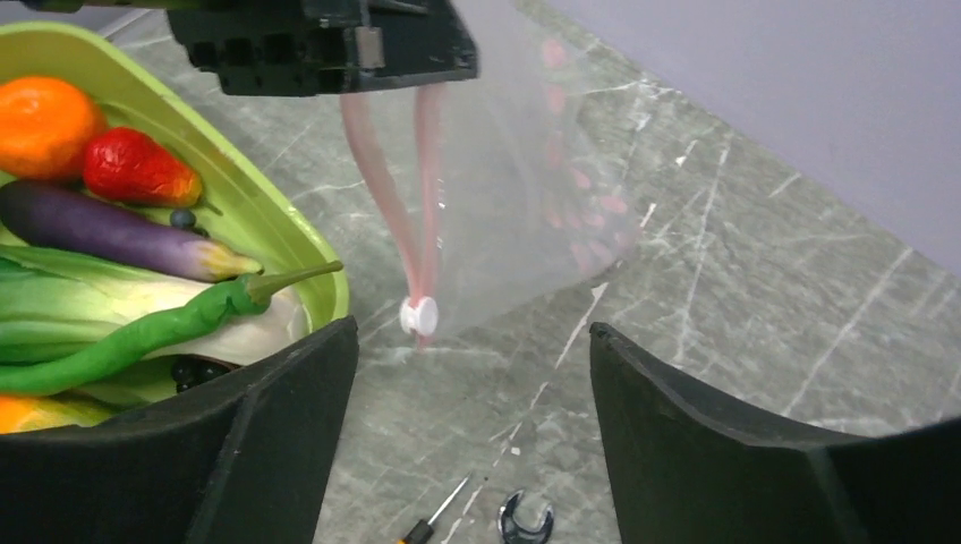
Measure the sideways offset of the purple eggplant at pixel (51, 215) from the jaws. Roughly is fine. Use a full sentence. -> The sideways correction needed to align the end effector with the purple eggplant at pixel (51, 215) is 30 cm to the left.
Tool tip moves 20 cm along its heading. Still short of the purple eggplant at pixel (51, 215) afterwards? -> nope
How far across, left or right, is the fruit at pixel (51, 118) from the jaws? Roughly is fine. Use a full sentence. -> To be in line with the fruit at pixel (51, 118), the fingertips should slide 32 cm to the left.
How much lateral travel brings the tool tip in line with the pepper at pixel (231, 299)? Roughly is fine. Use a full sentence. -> Taken left-right from the claw, the pepper at pixel (231, 299) is located 14 cm to the left.
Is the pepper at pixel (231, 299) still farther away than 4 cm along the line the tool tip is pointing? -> yep
